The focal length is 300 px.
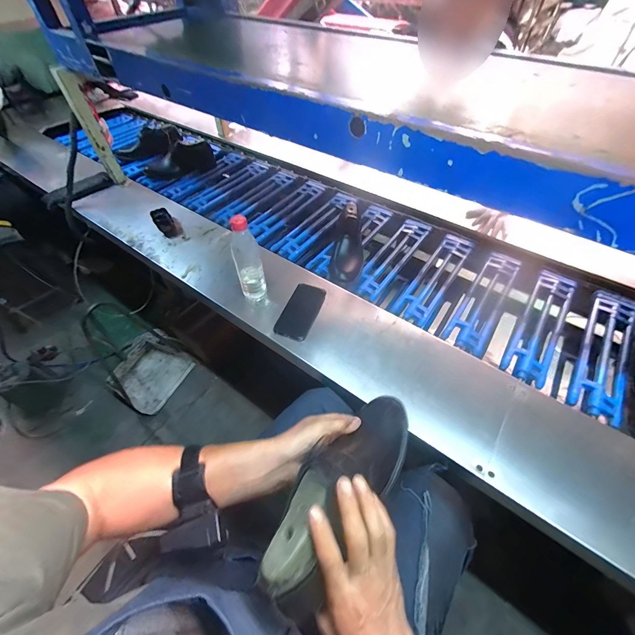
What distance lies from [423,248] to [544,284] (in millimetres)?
360

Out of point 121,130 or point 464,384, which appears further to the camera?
point 121,130

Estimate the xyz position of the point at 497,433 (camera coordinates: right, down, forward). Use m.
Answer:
(0.347, 0.223, 0.584)

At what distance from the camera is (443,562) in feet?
1.427

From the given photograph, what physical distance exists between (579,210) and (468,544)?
1.634 ft

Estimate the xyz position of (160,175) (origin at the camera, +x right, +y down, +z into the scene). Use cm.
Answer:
(-69.0, -62.3, 133.3)

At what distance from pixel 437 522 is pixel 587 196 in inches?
19.05

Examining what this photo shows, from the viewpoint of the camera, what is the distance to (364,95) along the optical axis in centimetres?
160.3

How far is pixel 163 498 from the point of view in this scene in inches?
13.73

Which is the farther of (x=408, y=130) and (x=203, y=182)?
(x=203, y=182)

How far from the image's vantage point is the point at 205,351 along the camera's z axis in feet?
5.227

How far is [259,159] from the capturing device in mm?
1437

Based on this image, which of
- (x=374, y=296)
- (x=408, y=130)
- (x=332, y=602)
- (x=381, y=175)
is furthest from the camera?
(x=381, y=175)

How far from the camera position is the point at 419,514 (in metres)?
0.465

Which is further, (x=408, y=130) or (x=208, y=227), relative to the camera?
(x=208, y=227)

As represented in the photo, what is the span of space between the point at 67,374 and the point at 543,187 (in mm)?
2037

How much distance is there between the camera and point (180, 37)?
3.434 ft

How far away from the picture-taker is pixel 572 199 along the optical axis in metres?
0.376

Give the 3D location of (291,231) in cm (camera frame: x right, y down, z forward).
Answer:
(-9.3, -30.7, 108.1)

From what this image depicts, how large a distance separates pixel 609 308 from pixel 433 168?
0.777m

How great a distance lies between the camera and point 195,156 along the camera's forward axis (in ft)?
4.425

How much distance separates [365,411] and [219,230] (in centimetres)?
83.0

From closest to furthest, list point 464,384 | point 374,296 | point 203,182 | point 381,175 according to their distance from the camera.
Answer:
point 464,384
point 374,296
point 203,182
point 381,175
